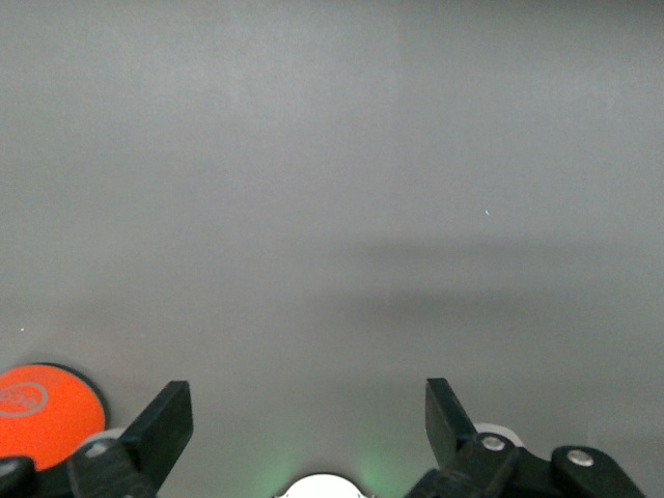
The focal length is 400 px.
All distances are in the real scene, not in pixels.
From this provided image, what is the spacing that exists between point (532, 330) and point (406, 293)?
0.211m

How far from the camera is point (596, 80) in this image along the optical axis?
0.523 m

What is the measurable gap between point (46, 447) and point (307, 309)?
38.9 centimetres

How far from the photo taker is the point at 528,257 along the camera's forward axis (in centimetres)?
58.9

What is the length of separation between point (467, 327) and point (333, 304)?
21.0cm

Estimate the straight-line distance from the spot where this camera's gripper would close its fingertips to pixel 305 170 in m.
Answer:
0.428

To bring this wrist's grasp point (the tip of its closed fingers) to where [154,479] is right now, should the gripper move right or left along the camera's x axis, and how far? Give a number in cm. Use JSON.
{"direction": "left", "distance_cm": 4.7}

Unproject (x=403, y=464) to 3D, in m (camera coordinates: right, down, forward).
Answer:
(0.117, 0.363, 0.689)

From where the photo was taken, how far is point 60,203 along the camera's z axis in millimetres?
564

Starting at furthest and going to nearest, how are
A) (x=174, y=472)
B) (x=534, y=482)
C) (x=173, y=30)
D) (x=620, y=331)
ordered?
(x=174, y=472) → (x=620, y=331) → (x=173, y=30) → (x=534, y=482)

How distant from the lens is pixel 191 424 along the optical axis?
15.5 cm

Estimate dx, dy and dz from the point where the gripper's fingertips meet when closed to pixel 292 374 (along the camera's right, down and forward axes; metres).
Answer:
(-0.058, 0.130, 0.476)

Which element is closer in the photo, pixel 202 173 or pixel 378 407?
pixel 202 173

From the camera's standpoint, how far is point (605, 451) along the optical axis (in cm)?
68.0

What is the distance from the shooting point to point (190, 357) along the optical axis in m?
0.631

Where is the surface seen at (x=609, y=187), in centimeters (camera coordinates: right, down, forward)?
(38.7, -9.3, 56.2)

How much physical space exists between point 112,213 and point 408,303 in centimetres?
44.8

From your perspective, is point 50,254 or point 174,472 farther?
point 174,472

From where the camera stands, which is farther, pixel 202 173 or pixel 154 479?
pixel 202 173

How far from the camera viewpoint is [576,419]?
663 mm

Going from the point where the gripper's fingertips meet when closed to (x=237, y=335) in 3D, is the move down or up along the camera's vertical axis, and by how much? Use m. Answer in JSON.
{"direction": "down", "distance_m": 0.065}

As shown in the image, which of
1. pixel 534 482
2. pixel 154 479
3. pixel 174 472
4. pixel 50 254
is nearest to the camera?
pixel 534 482

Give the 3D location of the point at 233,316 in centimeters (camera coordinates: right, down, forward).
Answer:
(-15.4, 9.7, 61.2)

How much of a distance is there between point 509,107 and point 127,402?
2.399ft

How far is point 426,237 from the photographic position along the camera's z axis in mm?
578

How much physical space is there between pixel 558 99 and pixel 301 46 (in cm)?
34.5

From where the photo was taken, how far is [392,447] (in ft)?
2.229
